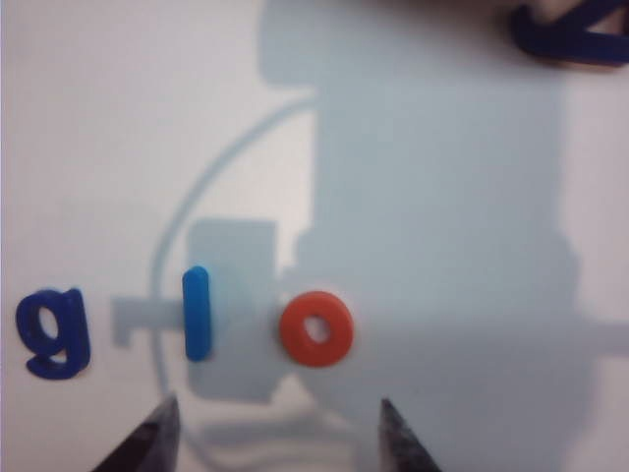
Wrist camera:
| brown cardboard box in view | false |
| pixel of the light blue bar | <197, 313> |
